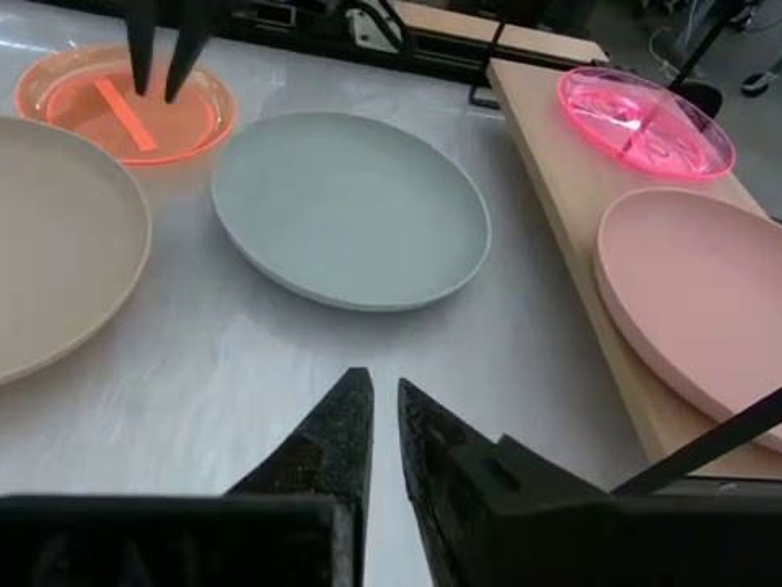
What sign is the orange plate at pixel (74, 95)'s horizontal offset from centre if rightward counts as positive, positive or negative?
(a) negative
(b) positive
(a) negative
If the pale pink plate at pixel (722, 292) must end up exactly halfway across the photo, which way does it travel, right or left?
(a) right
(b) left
(b) left
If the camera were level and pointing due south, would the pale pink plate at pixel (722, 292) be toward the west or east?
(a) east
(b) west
(b) west
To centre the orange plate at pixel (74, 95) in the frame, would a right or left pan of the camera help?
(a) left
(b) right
(a) left
